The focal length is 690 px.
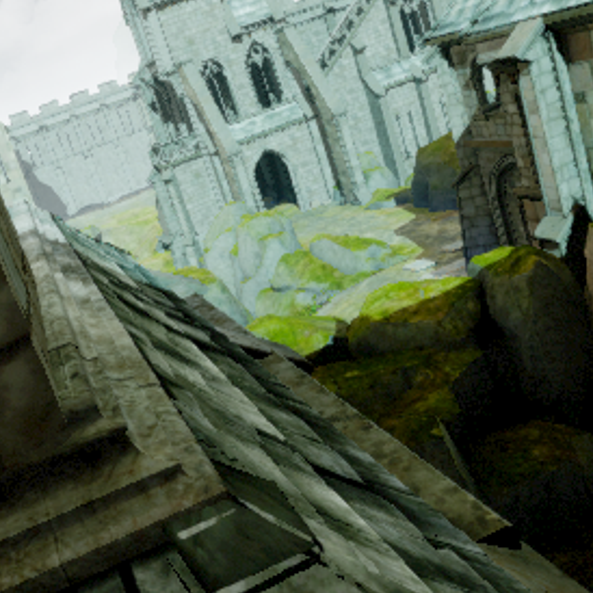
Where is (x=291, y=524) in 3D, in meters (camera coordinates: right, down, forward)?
(-0.03, 0.59, 1.87)

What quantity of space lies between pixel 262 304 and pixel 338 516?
33.0 metres

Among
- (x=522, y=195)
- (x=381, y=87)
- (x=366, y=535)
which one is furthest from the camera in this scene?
(x=381, y=87)

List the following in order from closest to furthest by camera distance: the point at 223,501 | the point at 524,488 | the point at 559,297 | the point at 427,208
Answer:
the point at 223,501 < the point at 524,488 < the point at 559,297 < the point at 427,208

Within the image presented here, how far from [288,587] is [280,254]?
34056 millimetres

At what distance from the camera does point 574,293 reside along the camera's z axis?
13.9 metres

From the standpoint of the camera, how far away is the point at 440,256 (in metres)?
30.4

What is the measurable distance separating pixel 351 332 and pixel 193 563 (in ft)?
44.0

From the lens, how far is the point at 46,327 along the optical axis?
273cm

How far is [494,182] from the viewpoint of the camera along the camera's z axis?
24142 millimetres

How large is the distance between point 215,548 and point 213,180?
145ft

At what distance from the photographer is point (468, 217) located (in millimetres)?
25098

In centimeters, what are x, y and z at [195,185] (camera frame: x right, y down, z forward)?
(-678, -738, 4479)

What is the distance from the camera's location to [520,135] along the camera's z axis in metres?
18.6

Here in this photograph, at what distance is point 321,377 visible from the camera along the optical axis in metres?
13.5

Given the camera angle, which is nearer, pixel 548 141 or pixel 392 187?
pixel 548 141

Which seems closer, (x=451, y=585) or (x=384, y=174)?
(x=451, y=585)

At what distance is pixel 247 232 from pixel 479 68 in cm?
1654

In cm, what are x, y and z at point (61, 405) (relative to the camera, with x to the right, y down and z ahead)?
(-68, 31, 191)

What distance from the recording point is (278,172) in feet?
174

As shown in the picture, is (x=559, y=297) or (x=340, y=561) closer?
(x=340, y=561)

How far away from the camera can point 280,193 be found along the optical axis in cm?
5364

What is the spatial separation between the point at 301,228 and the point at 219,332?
3620 centimetres
